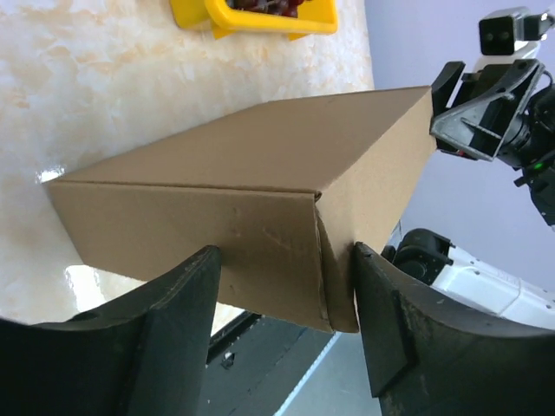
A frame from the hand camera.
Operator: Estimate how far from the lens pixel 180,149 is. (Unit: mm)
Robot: 220 millimeters from the camera.
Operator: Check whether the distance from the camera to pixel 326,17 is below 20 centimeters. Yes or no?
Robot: No.
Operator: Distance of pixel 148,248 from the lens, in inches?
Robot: Around 6.8 inches.
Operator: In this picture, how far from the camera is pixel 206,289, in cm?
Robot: 12.7 centimeters or so.
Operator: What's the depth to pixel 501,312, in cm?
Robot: Approximately 49.5 centimeters.
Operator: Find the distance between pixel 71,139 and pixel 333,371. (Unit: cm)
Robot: ~47.6 centimeters
